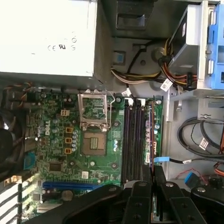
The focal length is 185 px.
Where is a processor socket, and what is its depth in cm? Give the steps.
Location: (93, 135)
Edges: (83, 143), (106, 144)
Apparent size = √((106 - 83)² + (144 - 143)²) = 23 px
True size ≈ 4.0 cm
Distance = focal length × true size / apparent size = 185 × 4.0 / 23 = 32.2 cm
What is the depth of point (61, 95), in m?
0.324
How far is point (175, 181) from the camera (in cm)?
34.1
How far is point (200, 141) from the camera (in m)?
0.343
